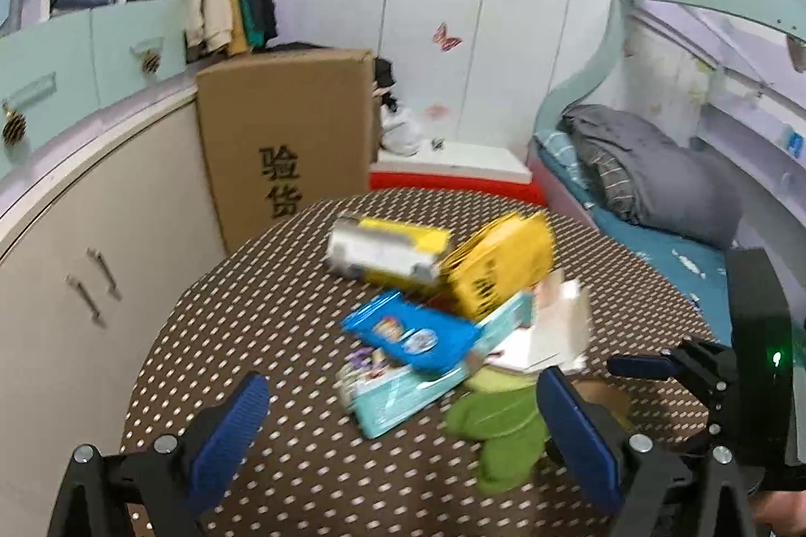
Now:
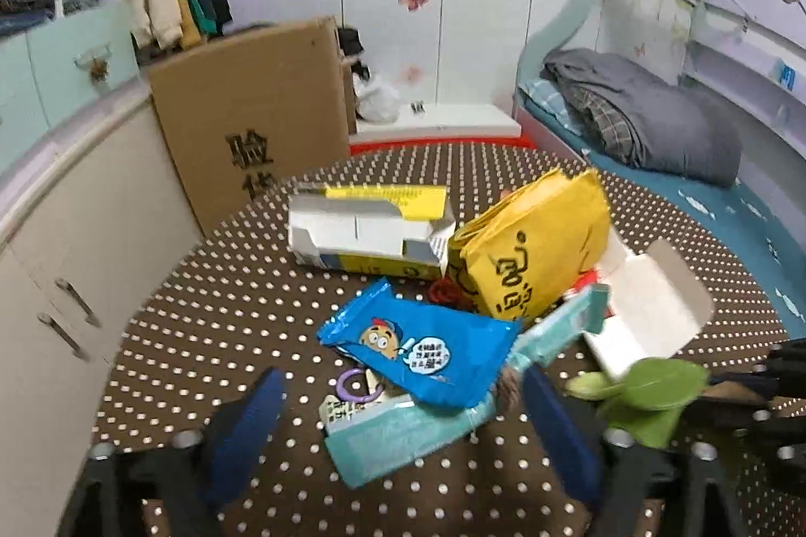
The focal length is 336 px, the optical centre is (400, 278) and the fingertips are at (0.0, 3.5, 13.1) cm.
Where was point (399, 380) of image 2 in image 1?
[399, 357]
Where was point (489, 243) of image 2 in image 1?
[470, 268]
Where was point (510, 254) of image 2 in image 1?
[484, 275]
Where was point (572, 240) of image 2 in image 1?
[526, 264]
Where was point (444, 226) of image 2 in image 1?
[442, 258]
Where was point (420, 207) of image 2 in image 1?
[429, 242]
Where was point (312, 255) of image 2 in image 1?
[343, 267]
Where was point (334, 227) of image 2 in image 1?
[363, 249]
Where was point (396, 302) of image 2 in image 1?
[403, 306]
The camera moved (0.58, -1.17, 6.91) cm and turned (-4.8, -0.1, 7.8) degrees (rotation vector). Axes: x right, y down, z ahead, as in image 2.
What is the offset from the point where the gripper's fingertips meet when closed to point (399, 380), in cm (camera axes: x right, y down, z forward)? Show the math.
Match in image 1: (399, 357)
Lens distortion: small
Corrected for the turn = (399, 357) rotated by (4.8, 0.1, -7.8) degrees = (408, 327)
Shift in y = 327 - 380 = -53 px
Pixels from centre = 327 - 278 = 49 px
Depth = (focal length · move down - pixels from centre · move ahead) / shift = (336 · (-1.17) - 49 · 6.91) / (-53) = (-393.12 - 338.59) / (-53) = -731.71 / (-53) = 13.8 cm
Right of the camera = (x - centre x) · depth / focal length = (399 - 400) · 13.8 / 336 = 0.0 cm
Down from the camera = (y - centre y) · depth / focal length = (380 - 278) · 13.8 / 336 = 4.2 cm
From the fingertips = (right, down, depth) - fingertips = (0.0, 4.2, 13.8) - (0.0, 3.5, 13.1) = (0.0, 0.7, 0.7) cm
Between the fingers? maybe
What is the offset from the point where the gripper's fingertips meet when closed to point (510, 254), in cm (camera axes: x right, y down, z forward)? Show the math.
Match in image 1: (484, 275)
Lens distortion: small
Corrected for the turn = (484, 275) rotated by (4.8, 0.1, -7.8) degrees = (482, 235)
Shift in x = 482 - 510 = -28 px
Pixels from centre = 482 - 400 = 82 px
Depth = (focal length · move right - pixels from centre · move ahead) / shift = (336 · 0.58 - 82 · 6.91) / (-28) = (194.88 - 566.62) / (-28) = -371.74 / (-28) = 13.3 cm
Right of the camera ≈ 4.5 cm
Down from the camera ≈ -1.0 cm
From the fingertips = (right, down, depth) - fingertips = (4.5, -1.0, 13.3) - (0.0, 3.5, 13.1) = (4.5, -4.5, 0.2) cm
Between the fingers? no
